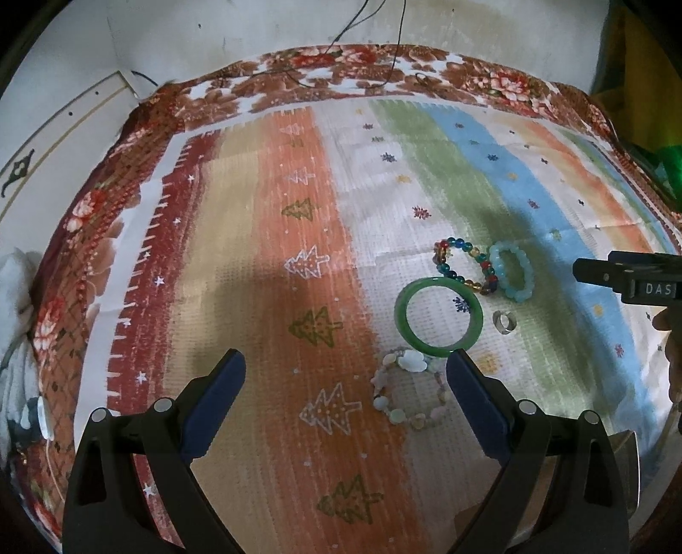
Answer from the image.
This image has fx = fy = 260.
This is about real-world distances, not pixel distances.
[request] Distance between point <264, 243> and point <234, 216> please
[reply] 2.5 inches
[request] Depth reading at point <340, 209>?
[reply] 11.0 inches
[request] Determine whether point <334, 116> is located at a distance greater than 7.6 inches from the camera. True or false?
[reply] true
[request] Camera-wise, point <538, 360> or point <550, 302>, which is closer?
[reply] point <538, 360>
[request] How far from the camera would you say point <234, 216> is?
[reply] 11.1 inches
[request] Does point <264, 243> sit beyond the 20 inches mark from the camera? True or false?
[reply] false
[request] Depth reading at point <137, 238>?
[reply] 10.7 inches
